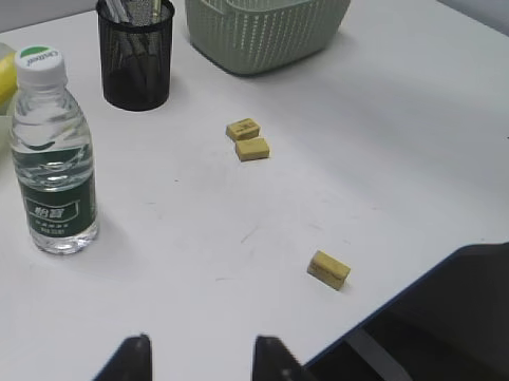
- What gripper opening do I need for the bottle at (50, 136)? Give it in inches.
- 2.2 in.
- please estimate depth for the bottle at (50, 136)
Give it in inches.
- 13.8 in.
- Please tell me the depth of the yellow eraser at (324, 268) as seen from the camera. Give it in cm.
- 43.5 cm.
